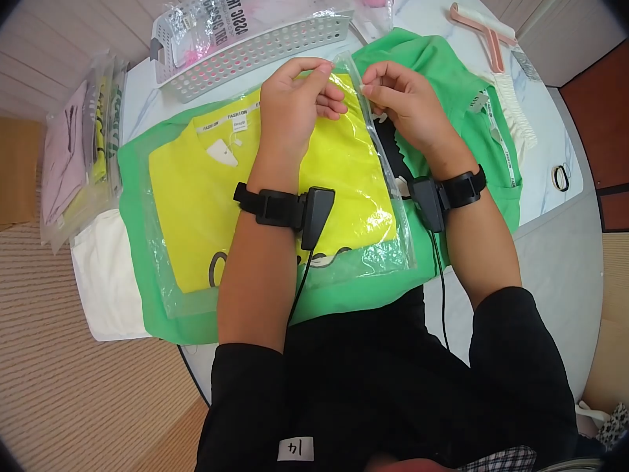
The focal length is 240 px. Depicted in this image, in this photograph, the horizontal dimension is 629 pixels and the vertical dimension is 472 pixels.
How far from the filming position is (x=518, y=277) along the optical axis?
9.00 inches

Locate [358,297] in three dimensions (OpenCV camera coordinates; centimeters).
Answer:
(5.6, 7.8, 30.1)

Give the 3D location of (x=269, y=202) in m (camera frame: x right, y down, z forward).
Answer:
(-0.043, -0.033, 0.230)

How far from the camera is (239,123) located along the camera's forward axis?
0.290 meters

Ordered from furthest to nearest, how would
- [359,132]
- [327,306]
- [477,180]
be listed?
[327,306] → [359,132] → [477,180]

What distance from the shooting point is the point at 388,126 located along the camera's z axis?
0.300m

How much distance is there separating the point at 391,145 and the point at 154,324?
44.9 centimetres

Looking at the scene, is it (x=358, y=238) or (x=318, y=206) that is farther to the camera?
(x=358, y=238)

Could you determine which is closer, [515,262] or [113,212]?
[515,262]

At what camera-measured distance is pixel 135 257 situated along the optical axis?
1.045 feet

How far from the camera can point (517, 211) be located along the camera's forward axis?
0.923ft

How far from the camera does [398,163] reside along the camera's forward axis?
11.62 inches

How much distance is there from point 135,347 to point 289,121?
1.103 m

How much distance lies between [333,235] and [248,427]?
0.239 metres

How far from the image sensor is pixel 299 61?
0.208 meters

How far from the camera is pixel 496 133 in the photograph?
26.7 centimetres

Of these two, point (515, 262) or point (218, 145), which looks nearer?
point (515, 262)

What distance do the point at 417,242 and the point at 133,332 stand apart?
18.73 inches

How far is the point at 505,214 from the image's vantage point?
0.285 meters

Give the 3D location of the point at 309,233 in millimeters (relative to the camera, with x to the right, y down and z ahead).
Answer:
(-5, -3, 260)

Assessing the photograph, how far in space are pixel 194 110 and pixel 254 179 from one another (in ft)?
0.610

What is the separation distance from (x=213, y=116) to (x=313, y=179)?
0.178m

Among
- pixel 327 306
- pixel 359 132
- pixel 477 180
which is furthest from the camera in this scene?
pixel 327 306
